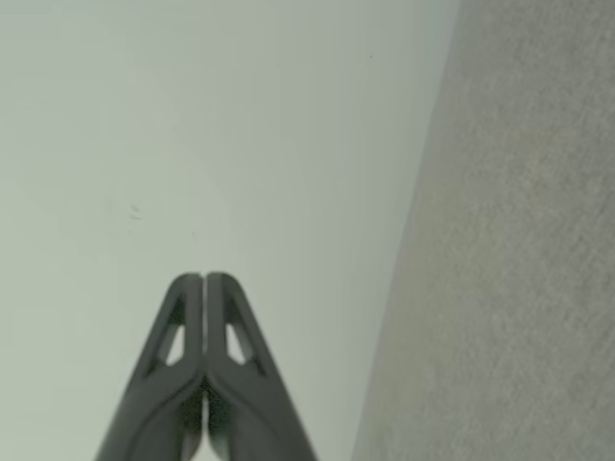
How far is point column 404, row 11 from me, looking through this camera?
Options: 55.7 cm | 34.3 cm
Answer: 55.7 cm
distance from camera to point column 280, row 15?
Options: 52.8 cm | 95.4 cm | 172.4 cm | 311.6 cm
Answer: 52.8 cm
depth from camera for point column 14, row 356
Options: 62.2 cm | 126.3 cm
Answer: 62.2 cm
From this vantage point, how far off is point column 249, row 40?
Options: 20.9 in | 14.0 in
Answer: 20.9 in
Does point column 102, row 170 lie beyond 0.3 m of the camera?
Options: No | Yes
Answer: Yes
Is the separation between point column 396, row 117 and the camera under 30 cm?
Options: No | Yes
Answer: No
